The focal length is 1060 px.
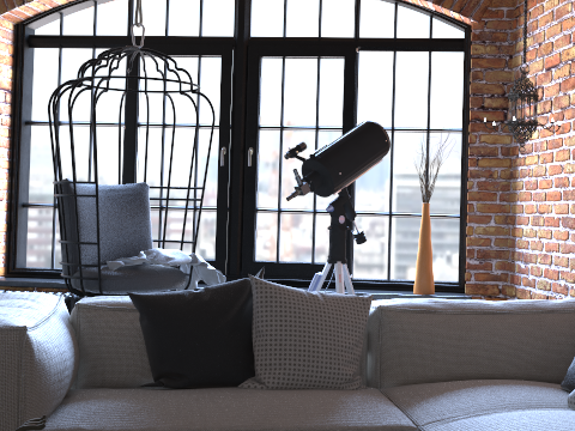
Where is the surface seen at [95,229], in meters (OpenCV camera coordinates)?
(-0.88, 0.06, 5.06)

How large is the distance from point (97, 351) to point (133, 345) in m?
0.12

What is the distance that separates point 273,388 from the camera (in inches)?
137

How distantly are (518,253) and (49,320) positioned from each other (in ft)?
10.3

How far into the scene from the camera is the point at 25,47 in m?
6.91

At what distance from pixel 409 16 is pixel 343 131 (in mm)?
38531

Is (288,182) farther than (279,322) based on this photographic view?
Yes

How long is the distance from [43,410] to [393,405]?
1.07m

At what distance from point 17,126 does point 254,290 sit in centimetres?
374

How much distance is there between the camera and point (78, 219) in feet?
15.8

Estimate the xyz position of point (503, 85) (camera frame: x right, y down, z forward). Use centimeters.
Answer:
(125, -75, 604)

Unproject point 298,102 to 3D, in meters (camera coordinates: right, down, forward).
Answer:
(0.49, -4.73, 44.40)

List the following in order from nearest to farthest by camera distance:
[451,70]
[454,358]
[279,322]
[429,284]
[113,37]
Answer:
[279,322] < [454,358] < [429,284] < [113,37] < [451,70]

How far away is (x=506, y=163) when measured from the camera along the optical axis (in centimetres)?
603

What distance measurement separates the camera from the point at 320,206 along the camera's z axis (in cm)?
4435

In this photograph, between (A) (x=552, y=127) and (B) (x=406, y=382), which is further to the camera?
(A) (x=552, y=127)

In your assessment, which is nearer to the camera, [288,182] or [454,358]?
[454,358]

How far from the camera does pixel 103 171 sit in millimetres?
44097

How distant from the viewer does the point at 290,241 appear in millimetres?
44456

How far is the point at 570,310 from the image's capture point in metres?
3.92

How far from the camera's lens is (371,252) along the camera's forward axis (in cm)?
4418

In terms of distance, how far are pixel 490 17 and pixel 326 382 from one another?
3.21m

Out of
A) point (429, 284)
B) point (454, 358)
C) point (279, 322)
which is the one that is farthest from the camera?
point (429, 284)
